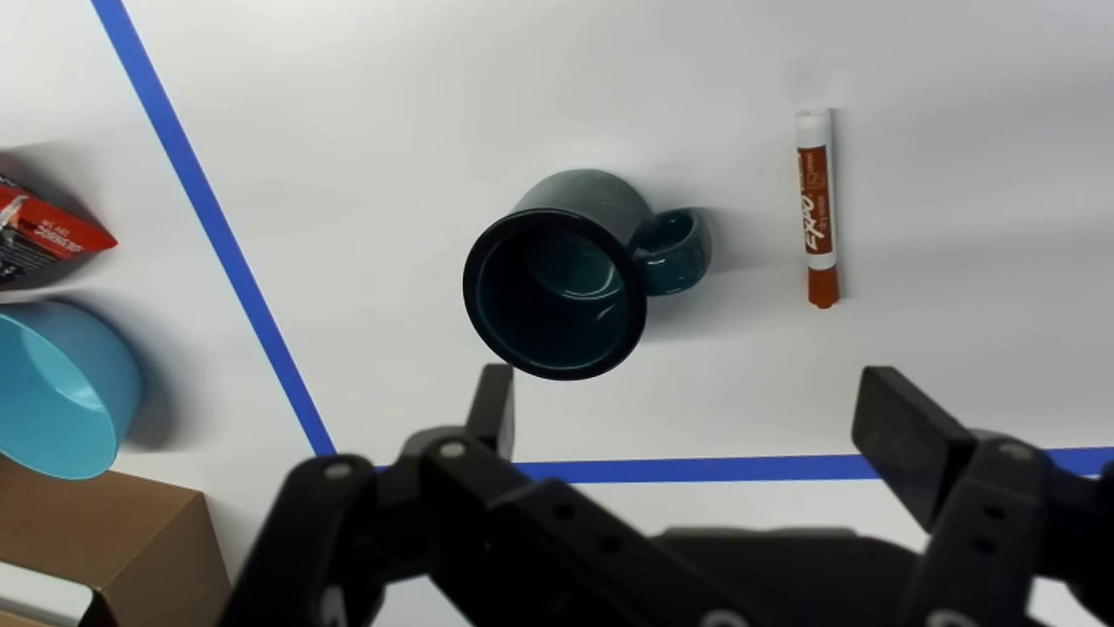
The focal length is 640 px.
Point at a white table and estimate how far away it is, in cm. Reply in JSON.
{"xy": [365, 156], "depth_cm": 43.1}
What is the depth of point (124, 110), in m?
0.457
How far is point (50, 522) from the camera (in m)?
0.626
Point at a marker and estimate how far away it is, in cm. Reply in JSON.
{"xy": [817, 201], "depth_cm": 36.5}
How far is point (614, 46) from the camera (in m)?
0.362
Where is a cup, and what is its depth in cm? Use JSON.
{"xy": [584, 196], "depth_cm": 35.0}
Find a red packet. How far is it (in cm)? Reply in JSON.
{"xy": [53, 230], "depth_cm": 49.4}
